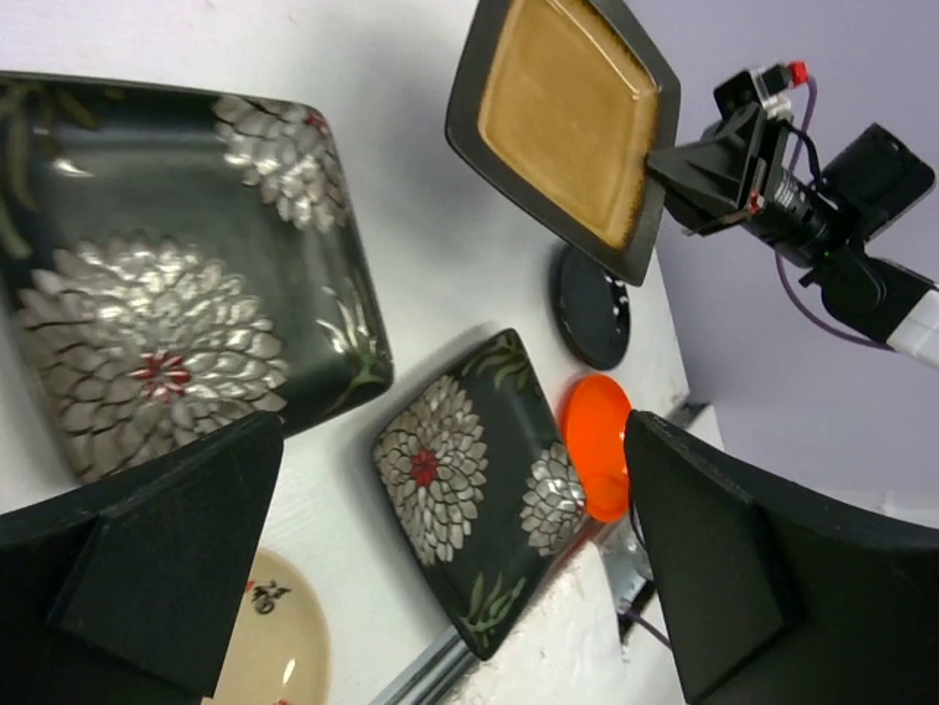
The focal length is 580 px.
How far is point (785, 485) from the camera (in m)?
0.094
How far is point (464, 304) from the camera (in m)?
0.475
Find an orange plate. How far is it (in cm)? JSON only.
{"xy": [597, 410], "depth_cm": 60.1}
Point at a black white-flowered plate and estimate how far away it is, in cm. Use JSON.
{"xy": [474, 466], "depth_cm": 44.9}
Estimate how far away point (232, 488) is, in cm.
12.1
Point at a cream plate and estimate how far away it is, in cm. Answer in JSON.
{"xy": [279, 649], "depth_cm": 31.2}
